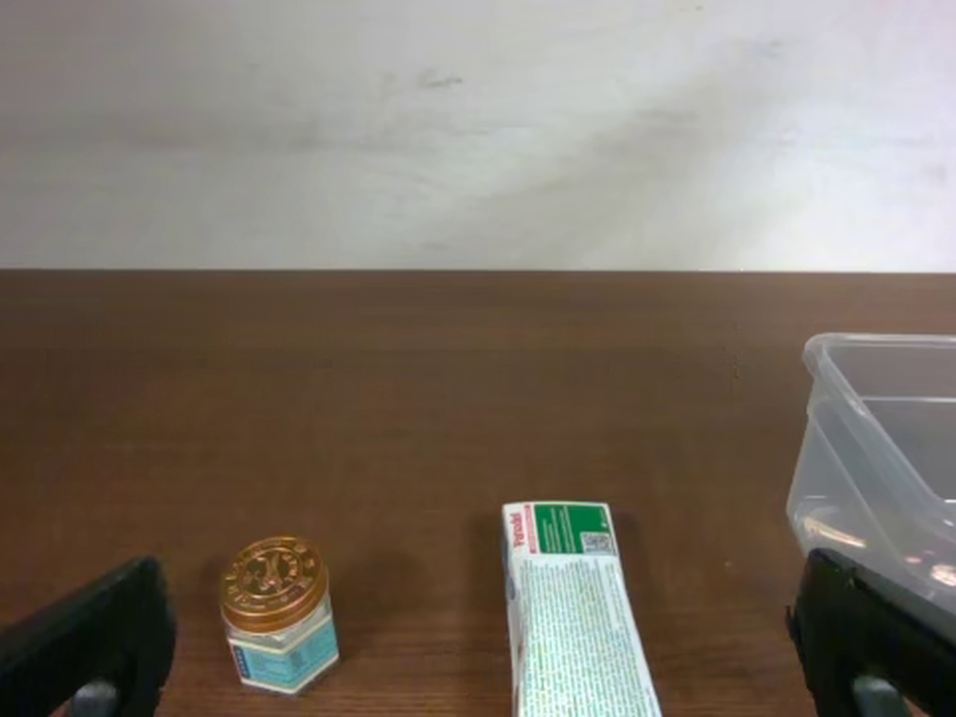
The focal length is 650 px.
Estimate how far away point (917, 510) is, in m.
0.22
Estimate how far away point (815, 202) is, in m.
0.60
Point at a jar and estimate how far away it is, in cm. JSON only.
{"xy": [277, 610], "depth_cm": 23.7}
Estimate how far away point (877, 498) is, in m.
0.25
